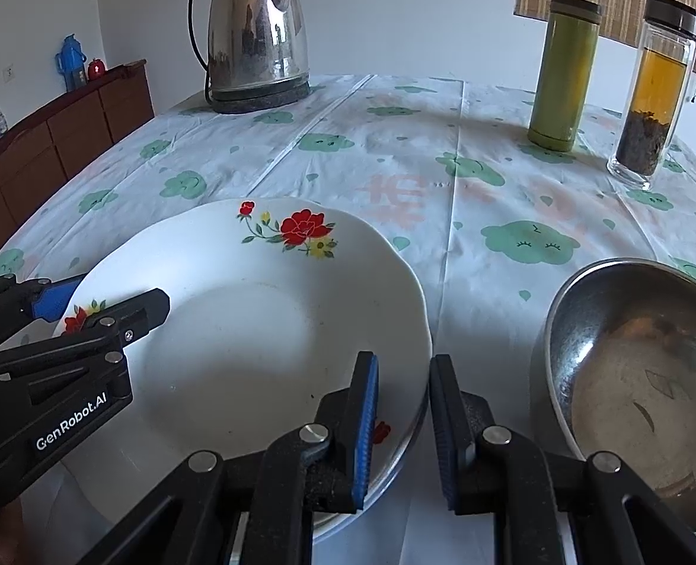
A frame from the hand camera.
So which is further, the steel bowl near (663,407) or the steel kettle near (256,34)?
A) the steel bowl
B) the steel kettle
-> B)
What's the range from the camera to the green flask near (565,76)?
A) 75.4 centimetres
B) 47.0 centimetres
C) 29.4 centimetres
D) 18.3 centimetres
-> C)
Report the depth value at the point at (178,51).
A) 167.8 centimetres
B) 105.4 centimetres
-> A)
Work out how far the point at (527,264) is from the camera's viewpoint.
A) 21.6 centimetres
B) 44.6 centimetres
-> A)
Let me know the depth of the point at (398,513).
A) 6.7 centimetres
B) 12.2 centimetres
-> B)
